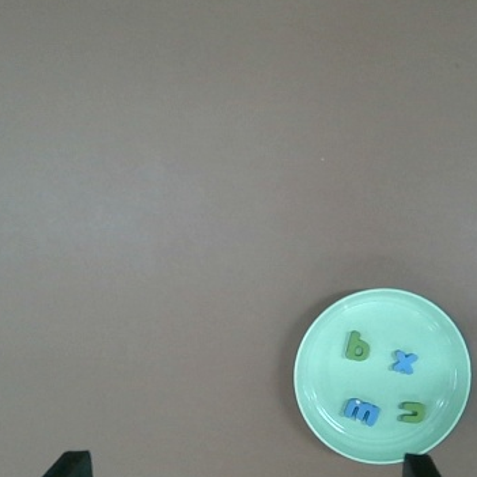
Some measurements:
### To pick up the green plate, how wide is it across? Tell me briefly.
Probably around 7.8 inches.

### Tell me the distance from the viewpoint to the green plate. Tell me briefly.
Around 24.2 inches.

